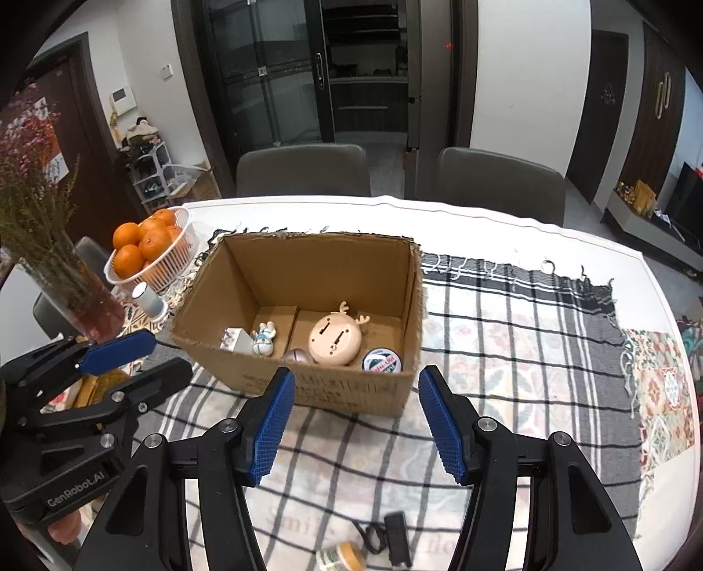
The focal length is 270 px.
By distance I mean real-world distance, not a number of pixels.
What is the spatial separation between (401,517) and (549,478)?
22.9cm

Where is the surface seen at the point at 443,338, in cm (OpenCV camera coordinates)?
(12.2, 5.0, 36.0)

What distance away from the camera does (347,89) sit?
240.4 centimetres

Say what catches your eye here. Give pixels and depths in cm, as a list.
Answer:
- white basket [176,259]: 45.7 cm
- table [505,229]: 50.5 cm
- black-and-white checked cloth [505,352]: 33.7 cm

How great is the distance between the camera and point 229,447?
6.5 centimetres

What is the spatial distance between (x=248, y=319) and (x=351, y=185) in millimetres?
400

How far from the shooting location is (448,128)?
48.20 inches

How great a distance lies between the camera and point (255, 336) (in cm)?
37.0

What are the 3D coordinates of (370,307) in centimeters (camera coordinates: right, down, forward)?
(2.0, 0.6, 36.4)

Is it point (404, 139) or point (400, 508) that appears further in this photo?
point (404, 139)

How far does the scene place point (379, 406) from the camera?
25.5 cm

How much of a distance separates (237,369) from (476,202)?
61.1 centimetres

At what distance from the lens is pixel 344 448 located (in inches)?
11.06

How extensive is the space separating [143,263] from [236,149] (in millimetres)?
1415

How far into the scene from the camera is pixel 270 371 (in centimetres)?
21.8

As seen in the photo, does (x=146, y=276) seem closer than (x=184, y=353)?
No

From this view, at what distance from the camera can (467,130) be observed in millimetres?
1031

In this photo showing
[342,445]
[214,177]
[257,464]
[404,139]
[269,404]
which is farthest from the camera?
[404,139]
